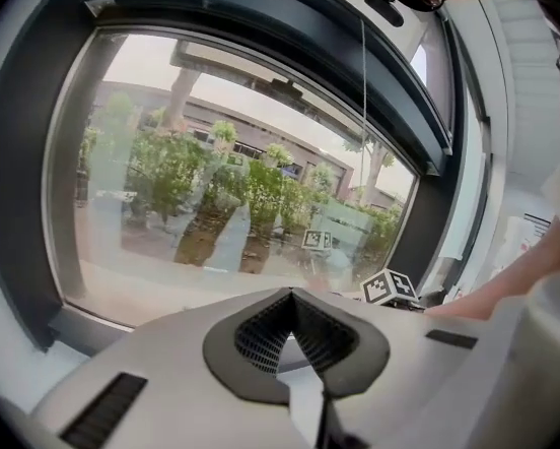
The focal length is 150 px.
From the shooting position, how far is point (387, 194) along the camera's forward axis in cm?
34.0

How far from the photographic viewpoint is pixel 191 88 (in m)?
0.17

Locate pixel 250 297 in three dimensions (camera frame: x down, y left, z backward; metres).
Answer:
(0.047, 0.019, -0.094)

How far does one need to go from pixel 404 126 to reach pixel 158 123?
408mm

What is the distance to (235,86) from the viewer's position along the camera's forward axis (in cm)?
18.1

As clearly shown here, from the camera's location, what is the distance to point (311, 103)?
213 mm

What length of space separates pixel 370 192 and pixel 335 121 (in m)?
0.19

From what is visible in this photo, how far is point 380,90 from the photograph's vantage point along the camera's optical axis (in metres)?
0.15

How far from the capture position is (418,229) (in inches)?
13.41

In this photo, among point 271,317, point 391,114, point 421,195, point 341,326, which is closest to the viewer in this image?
point 341,326

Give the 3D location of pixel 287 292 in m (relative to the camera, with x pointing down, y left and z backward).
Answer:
(0.047, -0.005, -0.101)

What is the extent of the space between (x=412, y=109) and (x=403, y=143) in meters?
0.08

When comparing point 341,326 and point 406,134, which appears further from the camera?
point 406,134

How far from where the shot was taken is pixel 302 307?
3.57 inches

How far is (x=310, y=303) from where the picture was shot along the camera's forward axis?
0.278 ft

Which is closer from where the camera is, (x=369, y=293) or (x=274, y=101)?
(x=274, y=101)

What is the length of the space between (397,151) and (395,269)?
0.34 m

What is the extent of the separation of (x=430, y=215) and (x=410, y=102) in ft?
1.01

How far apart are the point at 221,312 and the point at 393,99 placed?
1.071ft

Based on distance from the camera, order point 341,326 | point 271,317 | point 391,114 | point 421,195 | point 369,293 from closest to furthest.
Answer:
point 341,326 → point 271,317 → point 391,114 → point 369,293 → point 421,195

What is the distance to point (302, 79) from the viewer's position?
0.18 metres

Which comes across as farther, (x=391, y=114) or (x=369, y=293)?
(x=369, y=293)

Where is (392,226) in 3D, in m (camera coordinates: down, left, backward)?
(0.008, -0.329, -0.386)
